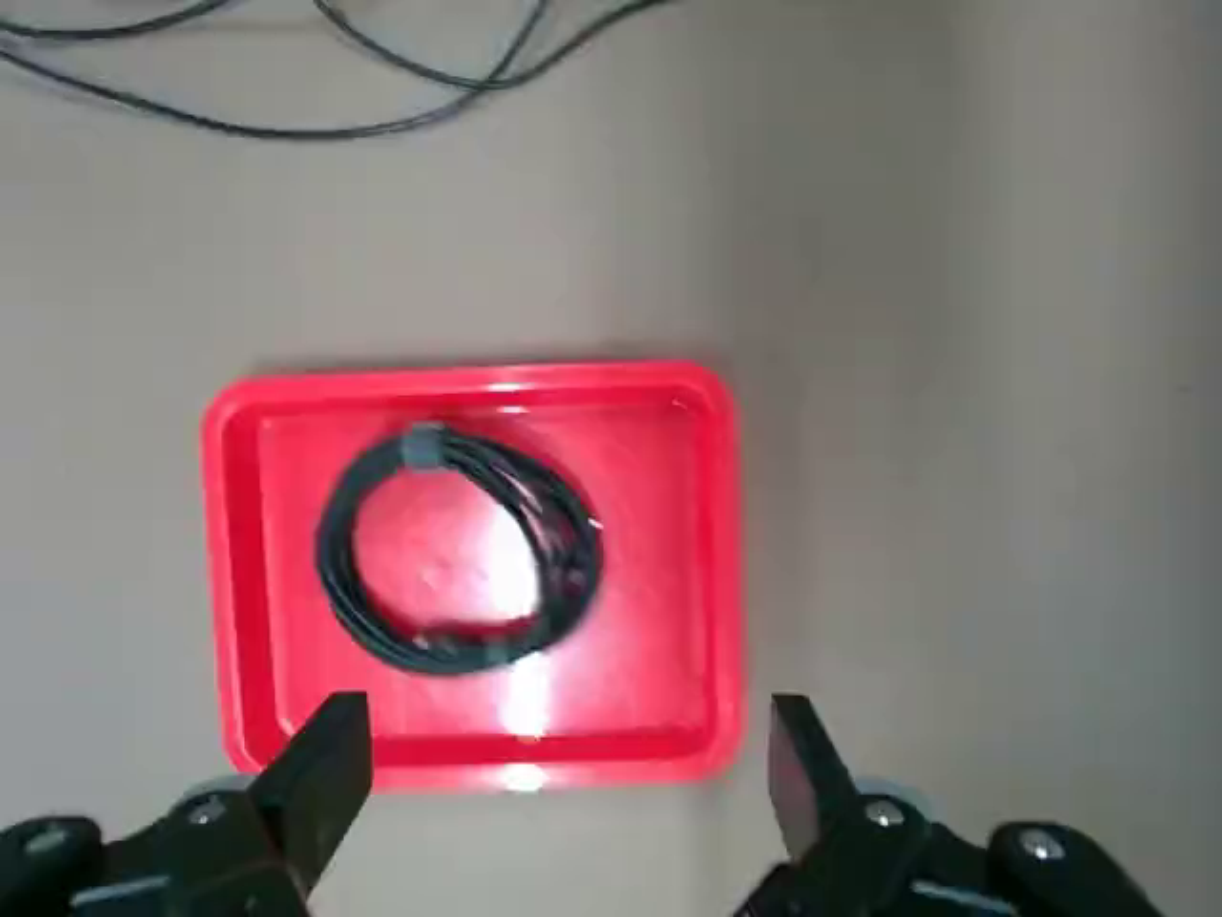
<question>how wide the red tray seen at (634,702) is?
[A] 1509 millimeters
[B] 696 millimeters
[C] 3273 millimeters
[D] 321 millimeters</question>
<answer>[D]</answer>
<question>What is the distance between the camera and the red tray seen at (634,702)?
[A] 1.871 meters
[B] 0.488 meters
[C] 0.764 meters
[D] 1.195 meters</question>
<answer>[B]</answer>
